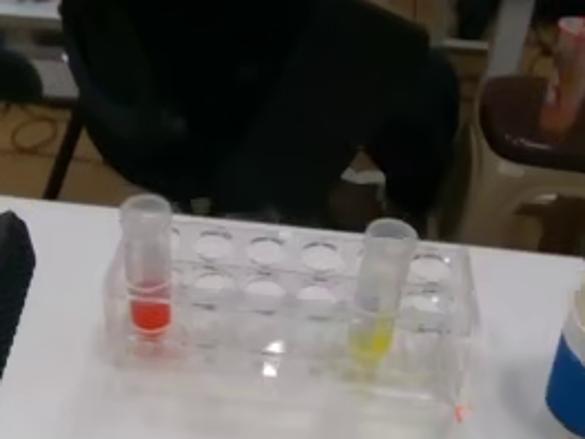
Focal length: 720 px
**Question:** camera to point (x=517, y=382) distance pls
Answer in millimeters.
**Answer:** 502 mm.

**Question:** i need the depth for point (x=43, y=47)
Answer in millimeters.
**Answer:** 2095 mm.

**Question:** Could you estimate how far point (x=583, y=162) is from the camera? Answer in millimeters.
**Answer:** 1252 mm.

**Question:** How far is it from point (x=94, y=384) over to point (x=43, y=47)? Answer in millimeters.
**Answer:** 1831 mm.

